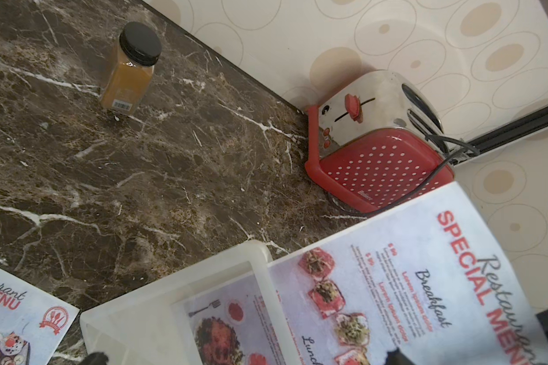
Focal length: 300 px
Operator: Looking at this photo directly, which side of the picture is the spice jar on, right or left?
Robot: Left
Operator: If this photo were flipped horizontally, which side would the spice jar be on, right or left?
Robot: Right
